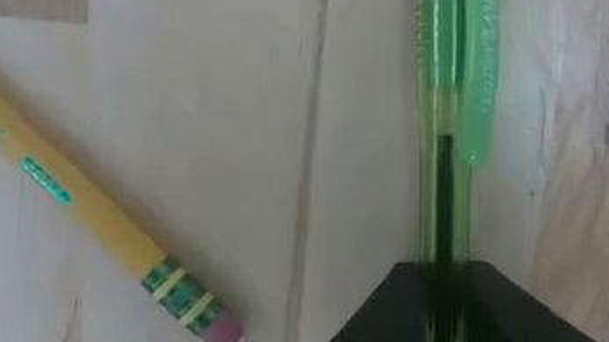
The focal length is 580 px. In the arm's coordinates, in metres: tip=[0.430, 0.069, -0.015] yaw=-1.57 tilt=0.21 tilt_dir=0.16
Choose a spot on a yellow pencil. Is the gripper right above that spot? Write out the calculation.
Yellow pencil: pixel (39, 162)
Where the gripper would land: (436, 285)
Error right in the image ≈ -0.071 m
Error up in the image ≈ 0.024 m
Image right, in the arm's axes = (cos(yaw), sin(yaw)) = (cos(-1.57), sin(-1.57)) = (0.001, -1.000)
Image up, in the arm's axes = (-sin(yaw), cos(yaw)) = (1.000, 0.001)
Move = error right · image right + error up · image up = -0.071 · (0.001, -1.000) + 0.024 · (1.000, 0.001) = (0.024, 0.071) m
New position = tip + move = (0.430, 0.069) + (0.024, 0.071) = (0.454, 0.140) m
Distance to move = √(0.024² + 0.071²) = 0.075 m
Lined up (within 0.02 m)? 0.075 ≥ 0.02, so no
